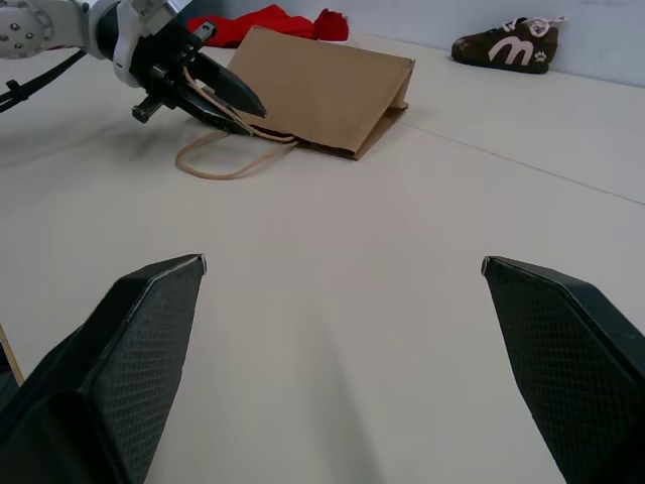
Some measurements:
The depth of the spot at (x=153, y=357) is 0.07 meters.
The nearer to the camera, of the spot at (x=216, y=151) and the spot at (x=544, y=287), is the spot at (x=544, y=287).
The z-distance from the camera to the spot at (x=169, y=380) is 0.08 meters.
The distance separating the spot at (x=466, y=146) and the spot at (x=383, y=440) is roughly 0.30 meters.
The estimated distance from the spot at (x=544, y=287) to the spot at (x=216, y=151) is 0.32 meters.
